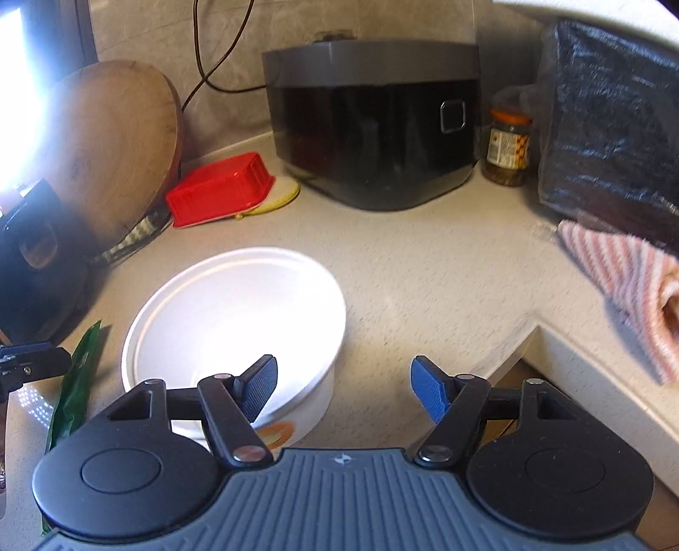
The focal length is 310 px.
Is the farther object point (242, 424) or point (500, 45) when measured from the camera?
point (500, 45)

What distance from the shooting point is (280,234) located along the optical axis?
40.6cm

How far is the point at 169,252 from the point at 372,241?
0.29m

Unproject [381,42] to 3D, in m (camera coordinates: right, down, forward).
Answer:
(0.043, -0.258, 0.266)

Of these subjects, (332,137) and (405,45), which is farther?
(332,137)

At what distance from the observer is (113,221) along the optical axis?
405 millimetres

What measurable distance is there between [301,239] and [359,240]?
7.1 cm

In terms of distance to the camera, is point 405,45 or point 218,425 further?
point 405,45

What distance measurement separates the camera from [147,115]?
14.71 inches

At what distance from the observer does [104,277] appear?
0.39 meters

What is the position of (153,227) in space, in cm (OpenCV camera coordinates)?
(-30.0, -9.0, 44.0)

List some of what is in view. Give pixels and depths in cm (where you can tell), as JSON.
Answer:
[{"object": "wooden board", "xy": [110, 144], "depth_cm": 36.6}, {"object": "jar", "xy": [507, 146], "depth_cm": 40.9}, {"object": "striped cloth", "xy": [624, 280]}, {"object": "white round bowl", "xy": [234, 322]}, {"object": "black bag", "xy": [607, 140]}, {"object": "red box", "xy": [221, 191], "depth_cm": 41.9}]

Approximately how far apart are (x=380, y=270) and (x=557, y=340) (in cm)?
19.2

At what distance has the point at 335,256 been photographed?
0.36 m

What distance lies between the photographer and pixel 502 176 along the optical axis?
0.44m

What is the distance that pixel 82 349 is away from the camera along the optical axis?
266 millimetres

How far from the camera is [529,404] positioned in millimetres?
69

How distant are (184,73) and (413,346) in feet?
2.00
